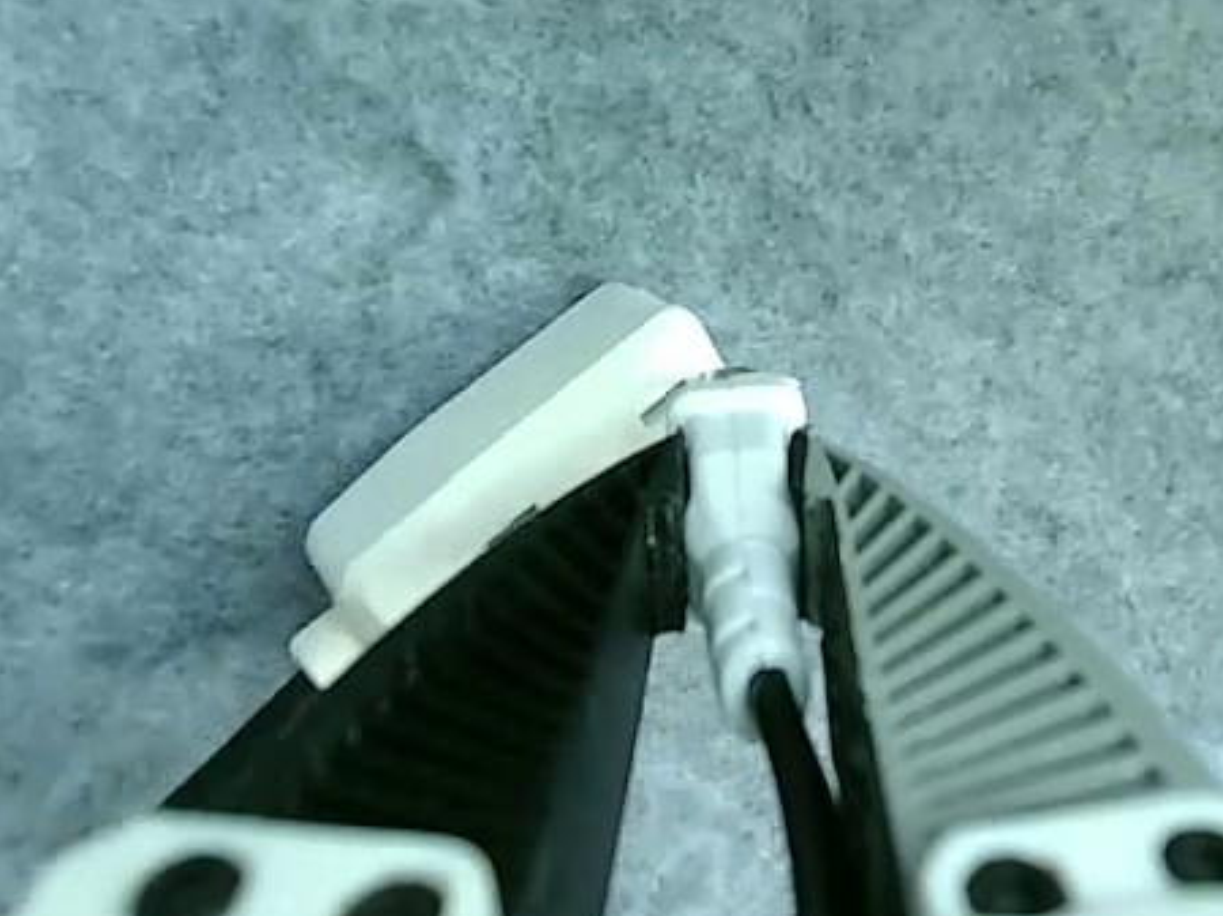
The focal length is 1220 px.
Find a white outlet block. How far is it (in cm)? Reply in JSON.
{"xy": [490, 471], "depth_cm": 13.3}
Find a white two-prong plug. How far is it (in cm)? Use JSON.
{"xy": [746, 553], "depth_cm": 12.1}
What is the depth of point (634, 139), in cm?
14.1
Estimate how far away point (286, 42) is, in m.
0.128
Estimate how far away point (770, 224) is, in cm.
14.8
